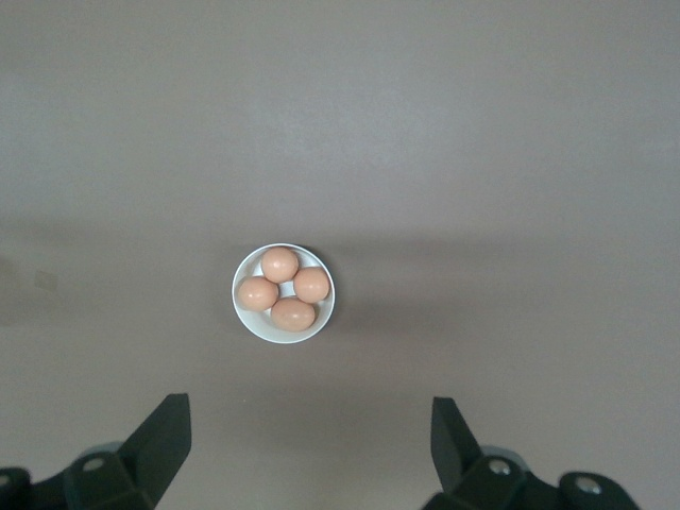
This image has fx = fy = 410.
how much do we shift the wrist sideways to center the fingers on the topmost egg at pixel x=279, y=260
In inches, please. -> 2.2 to the left
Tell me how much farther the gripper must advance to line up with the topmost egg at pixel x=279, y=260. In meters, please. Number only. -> 0.303
